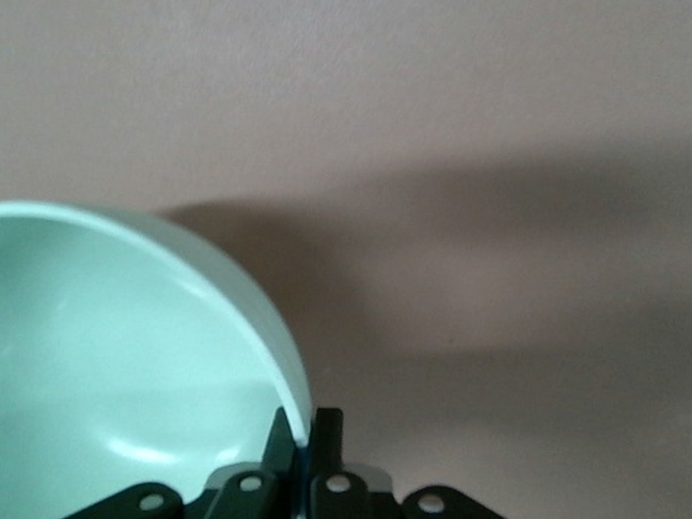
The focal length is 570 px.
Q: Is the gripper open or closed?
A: The gripper is closed on the rim of the object it is holding.
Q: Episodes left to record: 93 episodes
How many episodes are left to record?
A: There are 93 episodes left to record.
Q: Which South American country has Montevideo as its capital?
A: Uruguay
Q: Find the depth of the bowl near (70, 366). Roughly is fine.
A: Its depth is about 19 cm.
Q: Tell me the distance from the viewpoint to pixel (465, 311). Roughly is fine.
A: It's about 20 cm away.
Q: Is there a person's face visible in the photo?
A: No, there is no face visible in the photo.
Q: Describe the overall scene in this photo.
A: A pale mint-green bowl is held at its rim by a black gripper with round silver-grey fasteners. Behind it is a plain greyish-beige surface with soft, dark shadows spreading to the right.
